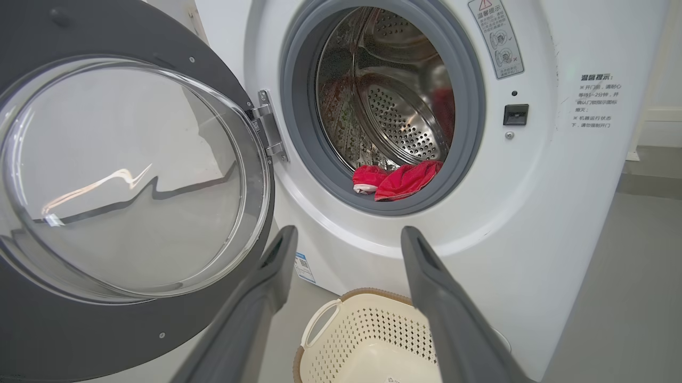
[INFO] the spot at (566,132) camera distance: 0.229 meters.
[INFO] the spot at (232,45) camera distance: 0.427 meters.
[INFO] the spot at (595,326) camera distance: 0.457 meters.
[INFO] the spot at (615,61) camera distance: 0.189 meters.
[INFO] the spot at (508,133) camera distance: 0.273 meters.
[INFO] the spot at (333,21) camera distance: 0.357 meters.
